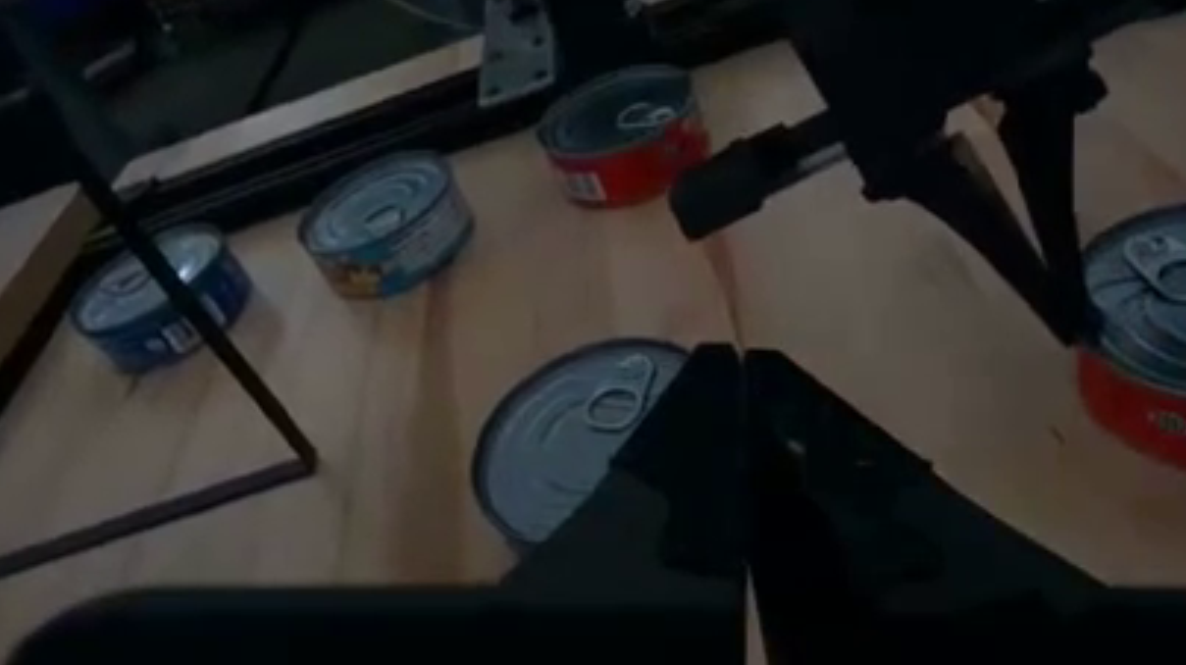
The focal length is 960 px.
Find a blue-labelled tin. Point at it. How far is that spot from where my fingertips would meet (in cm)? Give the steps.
Where the fingertips would meet: at (759, 398), depth ≈ 11.0 cm
Blue-labelled tin: at (386, 225), depth ≈ 45.8 cm
Ahead = object depth − fingertip depth = 45.8 − 11.0 = 34.8 cm
Right of the fingertips ≈ -14.7 cm
Down from the fingertips ≈ -2.2 cm
Distance = √(ahead² + right² + down²) = √(34.8² + (-14.7)² + (-2.2)²) = 37.8 cm
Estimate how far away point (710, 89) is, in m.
0.540
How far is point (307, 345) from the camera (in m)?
0.455
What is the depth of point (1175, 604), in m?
0.036
